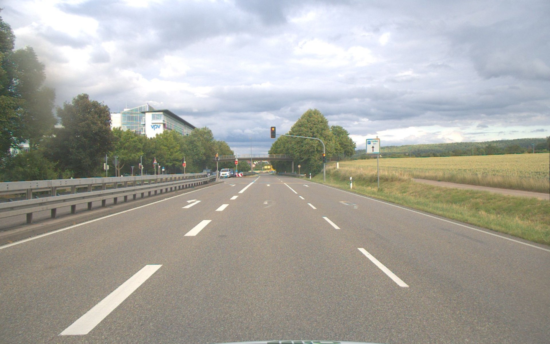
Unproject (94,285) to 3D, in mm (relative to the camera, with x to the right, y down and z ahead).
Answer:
(-2440, 1462, 6096)

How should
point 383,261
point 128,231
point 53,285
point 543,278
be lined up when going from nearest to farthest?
point 53,285 < point 543,278 < point 383,261 < point 128,231

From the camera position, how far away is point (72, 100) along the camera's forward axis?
46.8 metres

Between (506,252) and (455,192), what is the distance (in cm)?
1728

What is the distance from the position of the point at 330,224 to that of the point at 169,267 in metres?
6.33

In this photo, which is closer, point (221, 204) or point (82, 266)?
point (82, 266)

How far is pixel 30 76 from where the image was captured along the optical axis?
97.3 ft

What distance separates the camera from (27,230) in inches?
410

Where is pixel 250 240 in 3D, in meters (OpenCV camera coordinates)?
(-0.62, 1.44, 9.84)

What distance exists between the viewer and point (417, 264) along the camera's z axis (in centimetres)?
752

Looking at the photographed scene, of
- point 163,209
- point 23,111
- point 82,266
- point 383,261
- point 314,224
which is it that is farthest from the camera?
point 23,111

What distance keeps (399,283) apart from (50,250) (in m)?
6.26

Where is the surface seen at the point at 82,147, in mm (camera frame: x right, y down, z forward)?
(-19405, -2025, 45471)

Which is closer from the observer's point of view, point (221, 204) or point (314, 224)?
point (314, 224)

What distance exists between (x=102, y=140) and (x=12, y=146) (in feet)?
50.7

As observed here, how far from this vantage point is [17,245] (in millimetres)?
9102

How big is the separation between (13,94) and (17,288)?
98.6 ft

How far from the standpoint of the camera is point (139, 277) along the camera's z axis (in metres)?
6.51

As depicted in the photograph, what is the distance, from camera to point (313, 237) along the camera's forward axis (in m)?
10.2

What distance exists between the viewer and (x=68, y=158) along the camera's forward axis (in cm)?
4640

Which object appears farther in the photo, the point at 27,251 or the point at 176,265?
the point at 27,251

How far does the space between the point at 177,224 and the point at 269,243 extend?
4.13 metres

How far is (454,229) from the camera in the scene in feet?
39.2
